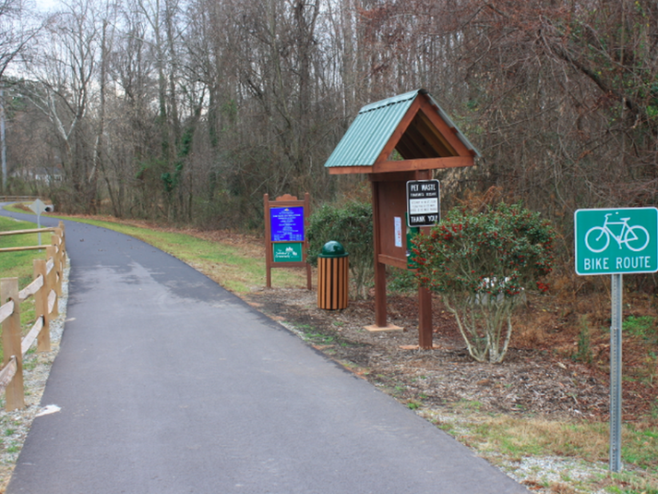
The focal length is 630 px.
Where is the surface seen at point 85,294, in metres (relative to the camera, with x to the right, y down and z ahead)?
(-5.18, 1.00, 13.48)

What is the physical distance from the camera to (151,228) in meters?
39.3

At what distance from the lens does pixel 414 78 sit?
15005mm

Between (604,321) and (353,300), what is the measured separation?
4818 mm

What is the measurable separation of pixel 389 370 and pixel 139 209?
4248 centimetres

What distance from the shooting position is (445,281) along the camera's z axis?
725cm

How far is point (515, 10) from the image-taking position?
9.47 m

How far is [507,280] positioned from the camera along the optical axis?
7.09 m

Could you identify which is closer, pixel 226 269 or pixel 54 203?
pixel 226 269

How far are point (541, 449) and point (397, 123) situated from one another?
4.66 m

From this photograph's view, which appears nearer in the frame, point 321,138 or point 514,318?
point 514,318

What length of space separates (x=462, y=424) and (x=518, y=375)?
5.65 feet

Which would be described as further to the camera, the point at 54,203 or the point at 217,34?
the point at 54,203

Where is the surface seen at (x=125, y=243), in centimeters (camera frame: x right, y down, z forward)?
(-845, -15, 2627)

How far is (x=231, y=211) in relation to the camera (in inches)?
1306

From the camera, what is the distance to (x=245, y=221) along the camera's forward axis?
31839 millimetres

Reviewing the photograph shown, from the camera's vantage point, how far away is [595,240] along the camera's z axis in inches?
170

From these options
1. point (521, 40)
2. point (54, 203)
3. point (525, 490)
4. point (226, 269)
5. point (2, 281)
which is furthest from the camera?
point (54, 203)

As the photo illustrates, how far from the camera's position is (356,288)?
13.1 m

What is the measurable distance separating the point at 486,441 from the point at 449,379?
1898mm

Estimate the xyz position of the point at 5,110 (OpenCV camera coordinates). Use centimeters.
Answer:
(-1602, -677, 3150)

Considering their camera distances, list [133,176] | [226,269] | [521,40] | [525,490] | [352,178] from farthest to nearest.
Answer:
[133,176]
[352,178]
[226,269]
[521,40]
[525,490]

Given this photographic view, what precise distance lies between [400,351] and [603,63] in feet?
16.9
